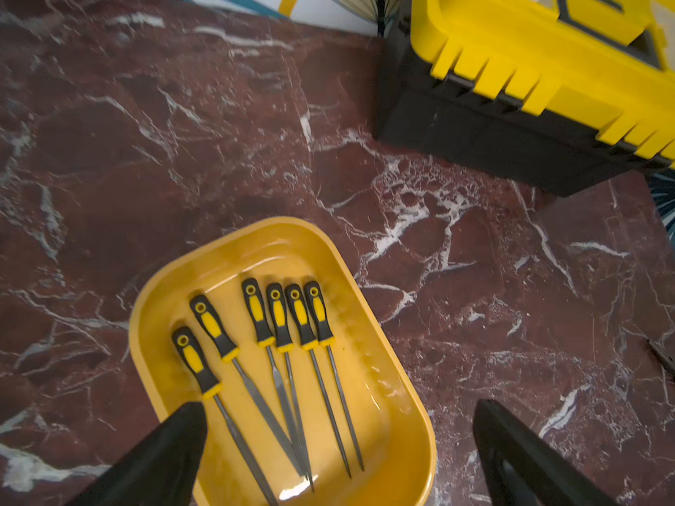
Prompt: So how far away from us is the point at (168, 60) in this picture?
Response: ~0.324 m

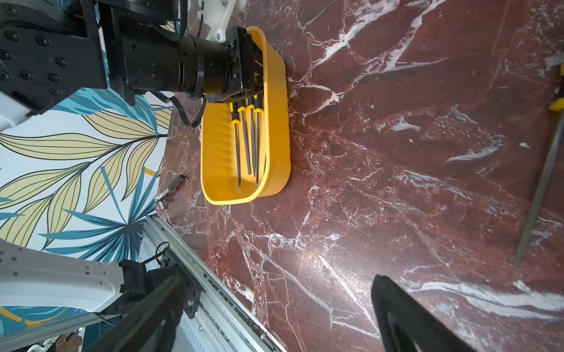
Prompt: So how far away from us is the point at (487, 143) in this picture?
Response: ~0.169 m

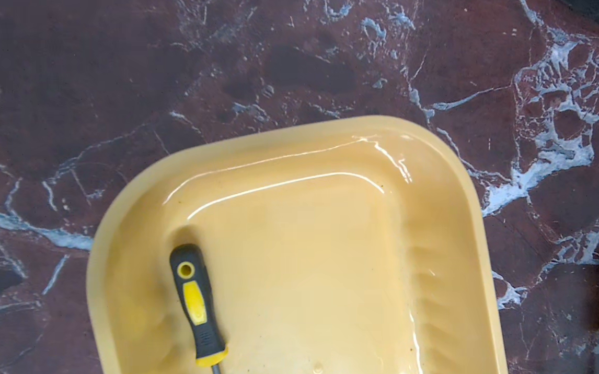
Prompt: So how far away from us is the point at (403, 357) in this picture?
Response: ~0.210 m

